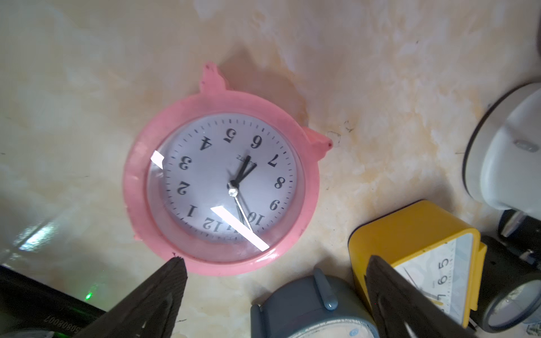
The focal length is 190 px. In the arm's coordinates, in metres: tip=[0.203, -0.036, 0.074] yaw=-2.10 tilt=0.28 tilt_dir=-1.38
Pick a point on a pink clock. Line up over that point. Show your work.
Pink clock: at (222, 173)
Going straight down, the gripper lands at: (263, 233)
Gap right in the picture ≈ -0.023 m
Gap up in the picture ≈ 0.039 m
Picture right, in the arm's axes = (cos(yaw), sin(yaw)) = (cos(-2.10), sin(-2.10)) = (-0.505, -0.863)
Picture up, in the arm's axes = (-sin(yaw), cos(yaw)) = (0.863, -0.505)
Move = gap right · picture right + gap up · picture up = -0.023 · (-0.505, -0.863) + 0.039 · (0.863, -0.505) = (0.045, 0.000) m
Goal = tip + move = (0.203, -0.036) + (0.045, 0.000) = (0.248, -0.036) m
Distance to move = √(0.045² + 0.000²) = 0.045 m
Already lined up (within 0.02 m)? 0.045 ≥ 0.02, so no
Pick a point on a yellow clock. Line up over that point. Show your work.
Yellow clock: at (440, 262)
Going straight down, the gripper lands at: (263, 233)
Gap right in the picture ≈ 0.163 m
Gap up in the picture ≈ -0.057 m
Picture right, in the arm's axes = (cos(yaw), sin(yaw)) = (cos(-2.10), sin(-2.10)) = (-0.505, -0.863)
Picture up, in the arm's axes = (-sin(yaw), cos(yaw)) = (0.863, -0.505)
Move = gap right · picture right + gap up · picture up = 0.163 · (-0.505, -0.863) + (-0.057) · (0.863, -0.505) = (-0.132, -0.112) m
Goal = tip + move = (0.203, -0.036) + (-0.132, -0.112) = (0.071, -0.148) m
Distance to move = √((-0.132)² + (-0.112)²) = 0.173 m
Already lined up (within 0.02 m)? 0.173 ≥ 0.02, so no
